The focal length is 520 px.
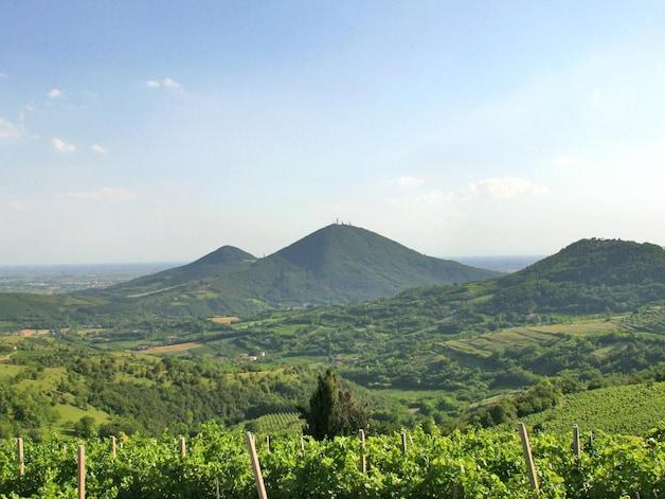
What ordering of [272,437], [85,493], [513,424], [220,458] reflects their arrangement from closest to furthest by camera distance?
[85,493] < [220,458] < [272,437] < [513,424]

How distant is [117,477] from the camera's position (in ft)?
34.2

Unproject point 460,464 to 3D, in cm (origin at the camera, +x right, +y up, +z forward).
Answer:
(205, -354, 876)

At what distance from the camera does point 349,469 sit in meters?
9.61

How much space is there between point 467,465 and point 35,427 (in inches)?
3119

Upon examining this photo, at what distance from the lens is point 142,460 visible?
34.5ft

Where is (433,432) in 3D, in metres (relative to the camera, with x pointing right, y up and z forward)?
(3.34, -6.25, 18.04)

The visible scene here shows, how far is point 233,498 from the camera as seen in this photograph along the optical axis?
10.1 metres

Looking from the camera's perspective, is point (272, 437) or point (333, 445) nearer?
point (333, 445)

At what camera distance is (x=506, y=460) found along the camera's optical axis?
36.0 feet

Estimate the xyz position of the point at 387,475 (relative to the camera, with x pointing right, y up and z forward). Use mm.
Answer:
(958, -4161, 9682)

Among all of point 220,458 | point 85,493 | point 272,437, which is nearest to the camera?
point 85,493

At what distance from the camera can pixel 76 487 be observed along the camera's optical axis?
8.72m

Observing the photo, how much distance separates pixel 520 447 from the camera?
12412 mm

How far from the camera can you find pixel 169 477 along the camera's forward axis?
9912 mm

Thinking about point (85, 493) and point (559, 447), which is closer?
point (85, 493)

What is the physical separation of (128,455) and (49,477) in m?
2.17

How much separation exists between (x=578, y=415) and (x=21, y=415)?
2884 inches

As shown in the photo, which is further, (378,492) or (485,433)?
(485,433)

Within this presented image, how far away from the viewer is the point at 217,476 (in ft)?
31.2

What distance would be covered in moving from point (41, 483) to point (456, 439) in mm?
10426

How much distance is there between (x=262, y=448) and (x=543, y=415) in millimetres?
45587

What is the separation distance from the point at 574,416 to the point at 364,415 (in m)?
26.2
